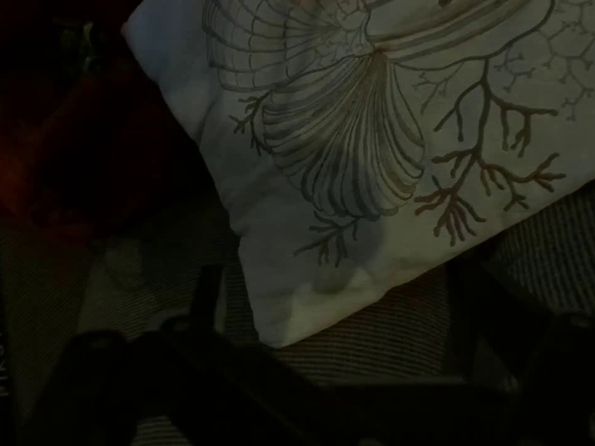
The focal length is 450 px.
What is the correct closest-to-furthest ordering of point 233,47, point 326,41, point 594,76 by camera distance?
point 594,76, point 326,41, point 233,47

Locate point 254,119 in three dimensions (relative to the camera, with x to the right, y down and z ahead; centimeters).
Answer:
(-4.0, -9.6, 41.8)

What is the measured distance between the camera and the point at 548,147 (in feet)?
1.086

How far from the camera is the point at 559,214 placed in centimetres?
34.9

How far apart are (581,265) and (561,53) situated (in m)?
0.142

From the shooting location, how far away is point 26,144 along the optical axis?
0.510 m

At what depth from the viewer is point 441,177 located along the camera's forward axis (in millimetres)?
360

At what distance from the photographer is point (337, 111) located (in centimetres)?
38.1

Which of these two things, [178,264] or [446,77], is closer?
[446,77]

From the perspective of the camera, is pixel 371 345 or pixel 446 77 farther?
pixel 371 345

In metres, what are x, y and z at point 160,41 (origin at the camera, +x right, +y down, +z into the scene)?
(-0.146, -0.193, 0.476)

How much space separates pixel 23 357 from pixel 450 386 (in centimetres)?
66.9

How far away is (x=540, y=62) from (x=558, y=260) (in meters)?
0.137

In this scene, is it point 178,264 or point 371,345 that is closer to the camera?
point 371,345

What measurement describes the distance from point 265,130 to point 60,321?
0.423 m

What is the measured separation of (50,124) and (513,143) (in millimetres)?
478

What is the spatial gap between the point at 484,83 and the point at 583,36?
62mm

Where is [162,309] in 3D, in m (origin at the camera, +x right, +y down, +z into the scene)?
(-0.159, 0.102, 0.523)

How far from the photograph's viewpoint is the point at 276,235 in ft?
1.389

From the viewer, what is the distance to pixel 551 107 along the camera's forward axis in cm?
32.4

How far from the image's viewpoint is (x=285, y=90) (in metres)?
0.397

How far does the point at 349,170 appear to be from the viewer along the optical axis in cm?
38.7

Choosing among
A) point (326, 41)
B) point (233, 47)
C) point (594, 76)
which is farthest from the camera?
point (233, 47)
